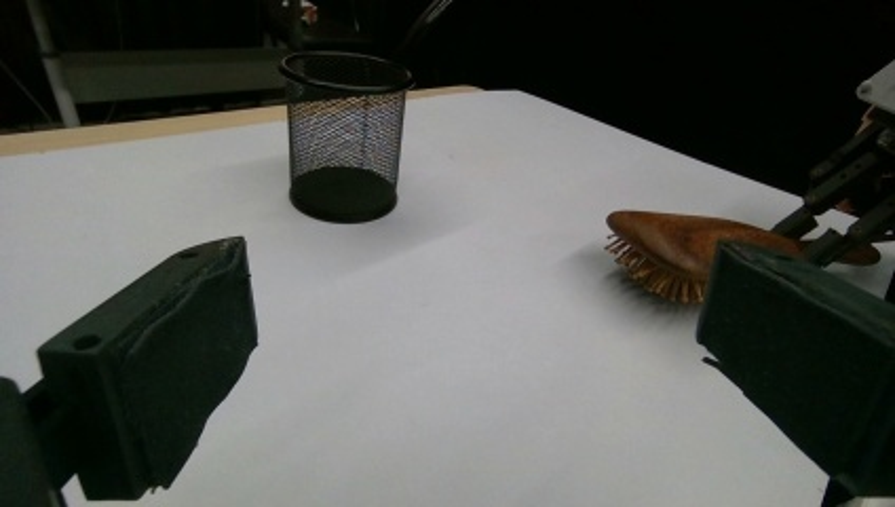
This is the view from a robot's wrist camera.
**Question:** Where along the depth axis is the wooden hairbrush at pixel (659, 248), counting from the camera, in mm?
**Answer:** Approx. 289 millimetres

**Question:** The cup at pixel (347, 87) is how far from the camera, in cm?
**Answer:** Approx. 27.3 centimetres

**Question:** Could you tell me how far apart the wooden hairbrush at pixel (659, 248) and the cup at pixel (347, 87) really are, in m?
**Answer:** Approx. 0.217 metres

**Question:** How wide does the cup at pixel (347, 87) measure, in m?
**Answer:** Approx. 0.076 metres

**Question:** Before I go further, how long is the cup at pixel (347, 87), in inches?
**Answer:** Approx. 4.9 inches

